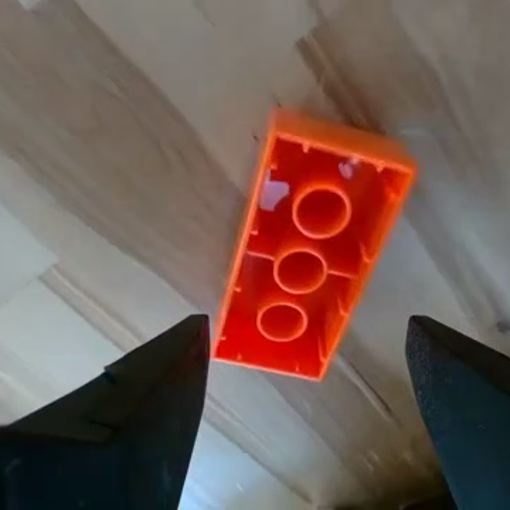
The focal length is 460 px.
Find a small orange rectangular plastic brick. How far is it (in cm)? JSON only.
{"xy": [309, 247], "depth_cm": 11.0}
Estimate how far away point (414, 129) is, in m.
0.12
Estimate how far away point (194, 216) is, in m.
0.13
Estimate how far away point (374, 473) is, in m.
0.19
